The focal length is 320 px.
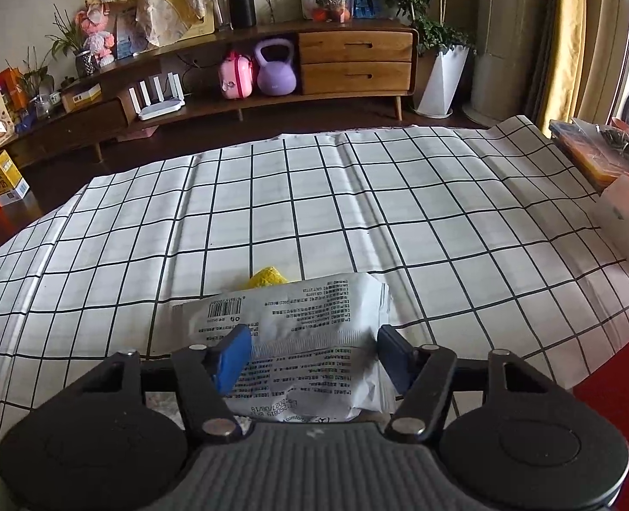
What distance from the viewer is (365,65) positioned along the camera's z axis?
122.9 centimetres

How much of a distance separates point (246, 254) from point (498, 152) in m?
0.327

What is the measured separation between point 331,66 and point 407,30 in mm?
386

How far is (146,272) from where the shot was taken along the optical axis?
0.248 m

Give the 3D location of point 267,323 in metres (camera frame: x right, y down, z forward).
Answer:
(-0.024, 0.035, 0.164)

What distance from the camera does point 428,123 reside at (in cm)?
143.9

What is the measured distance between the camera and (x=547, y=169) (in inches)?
12.50

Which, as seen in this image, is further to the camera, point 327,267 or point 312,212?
point 312,212

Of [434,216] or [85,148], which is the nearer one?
[434,216]

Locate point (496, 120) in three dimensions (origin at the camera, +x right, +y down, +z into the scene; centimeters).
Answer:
(94.4, -69.5, 138.0)

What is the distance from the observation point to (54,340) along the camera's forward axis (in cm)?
20.1

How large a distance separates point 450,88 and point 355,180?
143.1 cm

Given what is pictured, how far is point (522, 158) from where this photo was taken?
1.111 ft

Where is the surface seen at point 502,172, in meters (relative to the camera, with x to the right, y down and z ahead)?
(0.214, -0.094, 0.315)

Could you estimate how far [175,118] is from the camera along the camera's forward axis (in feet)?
4.385

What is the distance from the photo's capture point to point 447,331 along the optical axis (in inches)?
7.79

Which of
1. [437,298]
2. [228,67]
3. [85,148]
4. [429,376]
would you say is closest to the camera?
[429,376]

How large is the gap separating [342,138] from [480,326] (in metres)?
0.269

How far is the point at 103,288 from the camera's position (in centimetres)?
23.7

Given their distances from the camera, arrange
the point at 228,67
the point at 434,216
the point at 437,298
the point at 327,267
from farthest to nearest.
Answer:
the point at 228,67 > the point at 434,216 > the point at 327,267 > the point at 437,298

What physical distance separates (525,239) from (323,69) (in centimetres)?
126.8

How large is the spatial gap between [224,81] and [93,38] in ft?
2.720
